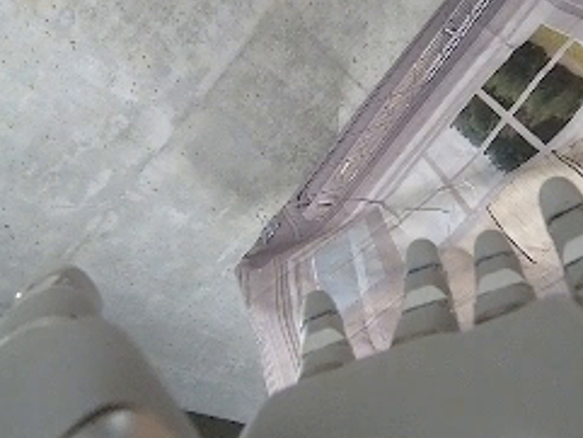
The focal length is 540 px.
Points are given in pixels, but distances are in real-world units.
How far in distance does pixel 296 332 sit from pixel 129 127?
49.9 cm

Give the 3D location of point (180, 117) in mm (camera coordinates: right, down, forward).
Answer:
(-207, -179, 1046)

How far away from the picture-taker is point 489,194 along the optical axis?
69.9 centimetres

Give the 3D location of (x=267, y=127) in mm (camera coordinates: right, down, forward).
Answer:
(-45, -173, 1104)

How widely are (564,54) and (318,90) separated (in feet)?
1.631

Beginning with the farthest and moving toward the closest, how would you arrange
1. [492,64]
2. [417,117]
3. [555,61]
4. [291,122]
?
[291,122] > [417,117] > [492,64] > [555,61]

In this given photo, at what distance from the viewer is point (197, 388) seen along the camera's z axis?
5.070ft

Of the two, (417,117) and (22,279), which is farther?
(22,279)

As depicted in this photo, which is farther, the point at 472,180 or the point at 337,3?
the point at 337,3

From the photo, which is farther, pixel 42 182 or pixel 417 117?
pixel 42 182

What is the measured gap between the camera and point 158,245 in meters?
1.218

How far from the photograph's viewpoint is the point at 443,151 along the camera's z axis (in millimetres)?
815

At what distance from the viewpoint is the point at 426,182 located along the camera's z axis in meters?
0.815

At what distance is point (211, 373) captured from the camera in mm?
1527

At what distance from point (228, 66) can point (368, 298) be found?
0.503 metres

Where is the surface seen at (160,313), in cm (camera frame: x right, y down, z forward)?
(-31.0, 20.9, 134.1)

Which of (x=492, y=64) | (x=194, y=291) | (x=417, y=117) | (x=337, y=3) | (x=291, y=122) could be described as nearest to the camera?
(x=492, y=64)

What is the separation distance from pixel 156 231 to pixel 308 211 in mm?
363

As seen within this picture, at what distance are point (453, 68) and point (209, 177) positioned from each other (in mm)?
541

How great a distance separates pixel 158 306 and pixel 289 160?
46.3cm

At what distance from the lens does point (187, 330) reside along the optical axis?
139.9 centimetres

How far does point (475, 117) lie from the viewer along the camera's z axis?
787 mm

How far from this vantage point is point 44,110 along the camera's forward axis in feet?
3.214
